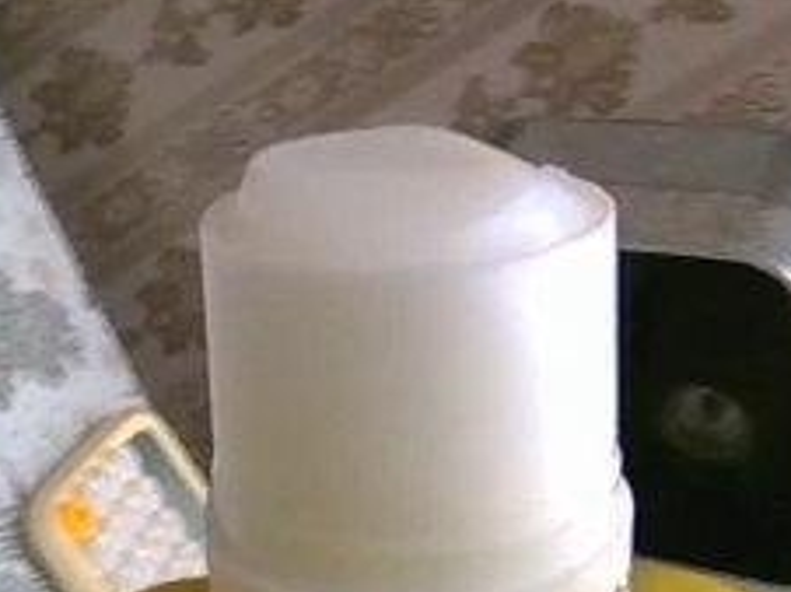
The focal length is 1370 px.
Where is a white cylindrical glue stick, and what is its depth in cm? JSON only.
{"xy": [407, 285], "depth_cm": 6.6}
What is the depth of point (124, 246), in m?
0.83
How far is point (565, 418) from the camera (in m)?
0.07
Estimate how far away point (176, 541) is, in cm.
65.6
